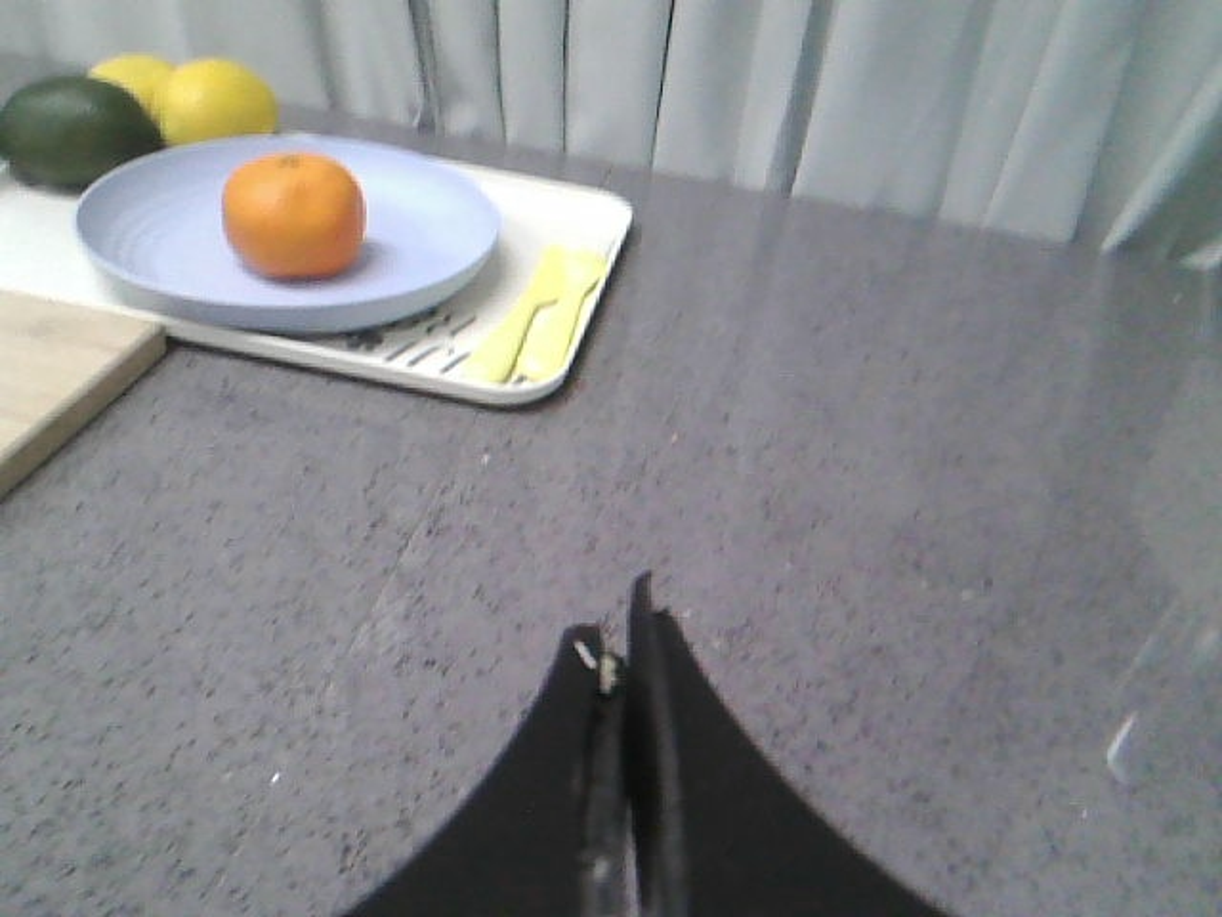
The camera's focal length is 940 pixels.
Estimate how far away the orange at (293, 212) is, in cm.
50.0
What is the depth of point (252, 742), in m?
0.294
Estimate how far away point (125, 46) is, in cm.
77.6
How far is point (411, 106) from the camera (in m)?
0.767
